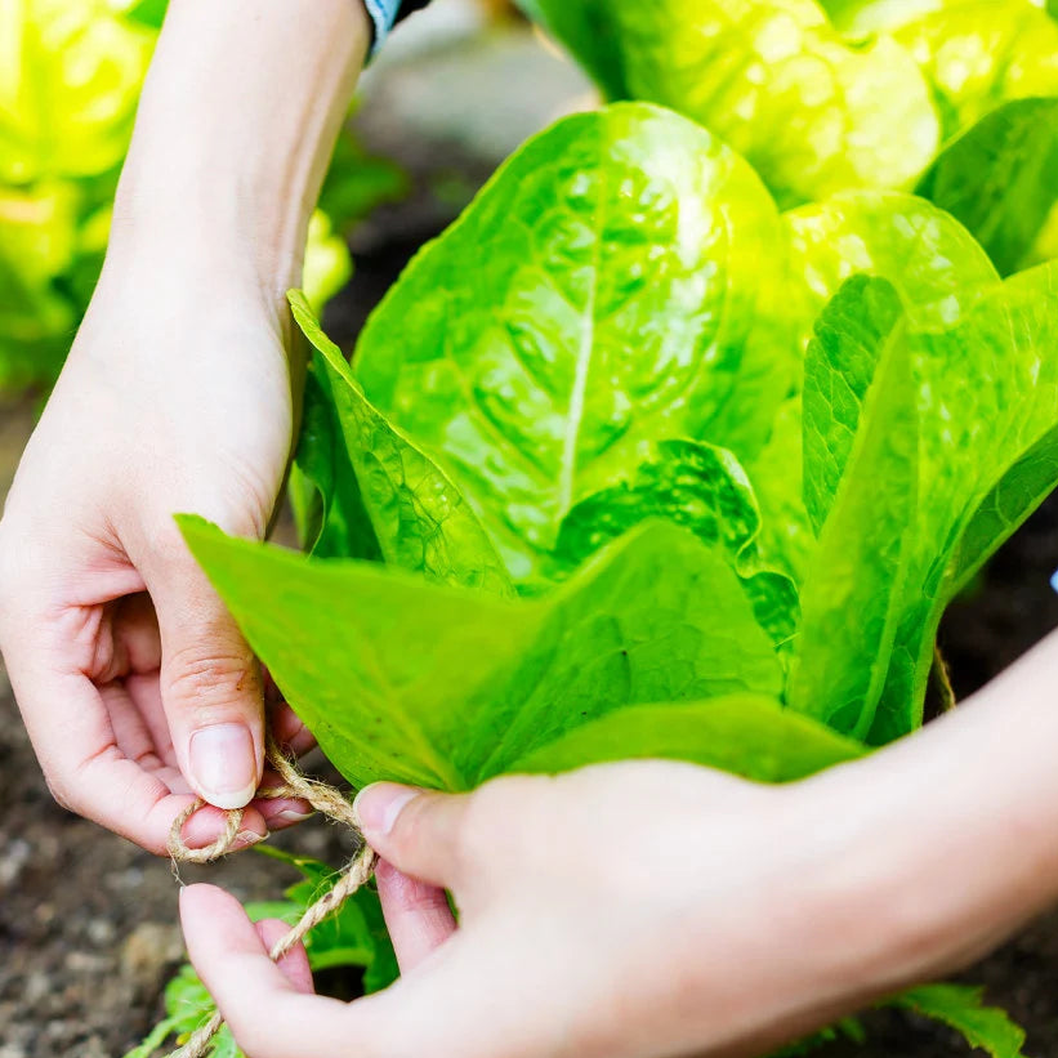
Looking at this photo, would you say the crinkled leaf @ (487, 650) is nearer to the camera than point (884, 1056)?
yes

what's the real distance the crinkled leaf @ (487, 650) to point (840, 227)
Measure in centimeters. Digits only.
19.9

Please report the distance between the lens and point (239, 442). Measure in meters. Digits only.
0.553

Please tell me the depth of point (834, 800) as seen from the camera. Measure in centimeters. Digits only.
44.9

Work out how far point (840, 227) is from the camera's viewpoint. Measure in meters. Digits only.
0.586

